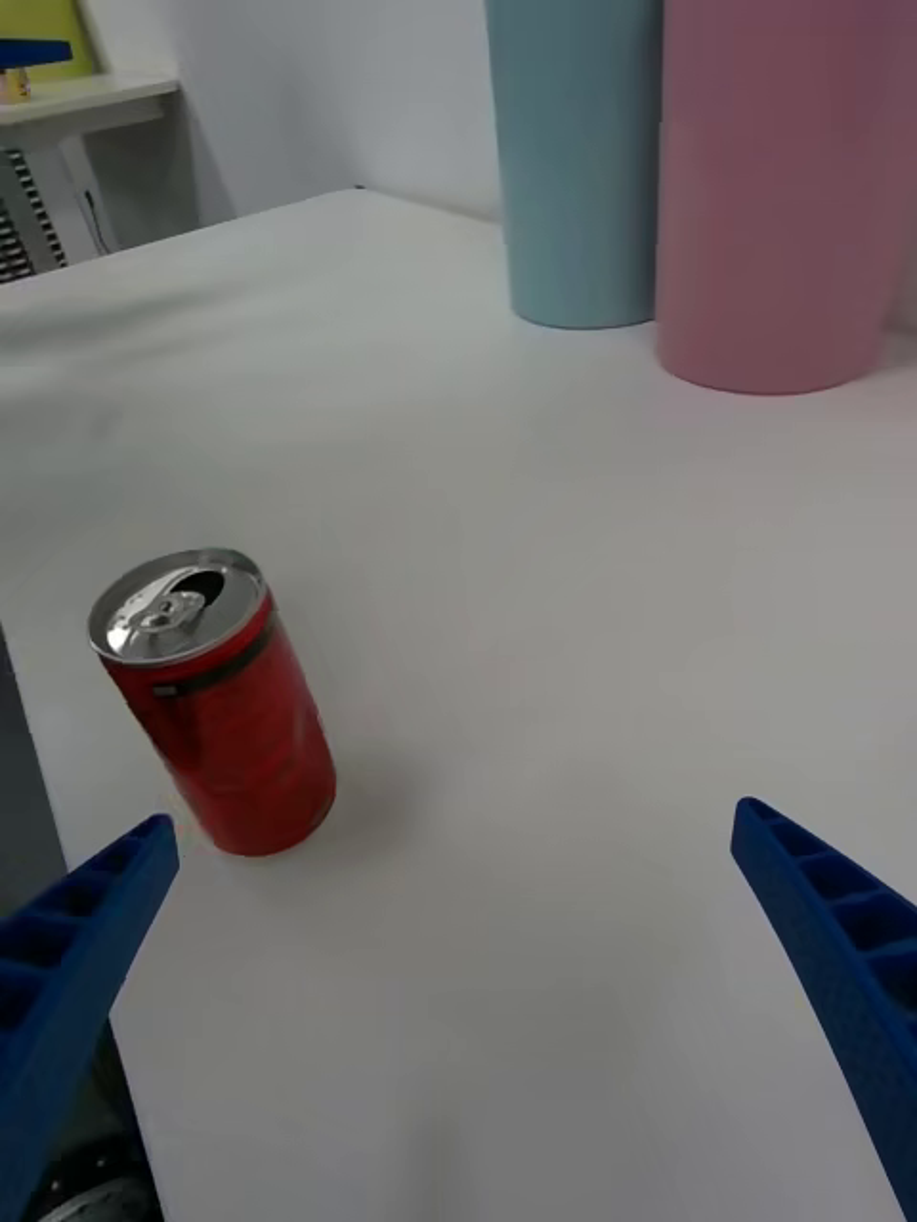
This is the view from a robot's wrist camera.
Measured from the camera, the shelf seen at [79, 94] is 150.6 cm away.
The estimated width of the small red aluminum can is 5.1 cm.
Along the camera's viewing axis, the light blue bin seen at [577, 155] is 51.2 cm out.
